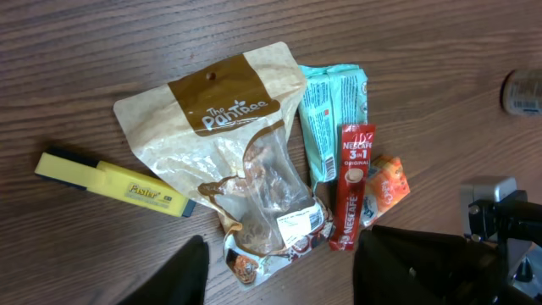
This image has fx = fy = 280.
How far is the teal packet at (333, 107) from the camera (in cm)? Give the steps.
Actual size ≈ 11.5 cm
Edge pixels: (333, 66), (333, 180)
Apparent size = 180 − 66 = 114 px
Distance = focal length × actual size / apparent size = 280 × 11.5 / 114 = 28.2 cm
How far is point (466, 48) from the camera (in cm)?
36.1
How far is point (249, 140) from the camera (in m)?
0.225
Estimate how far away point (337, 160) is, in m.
0.286
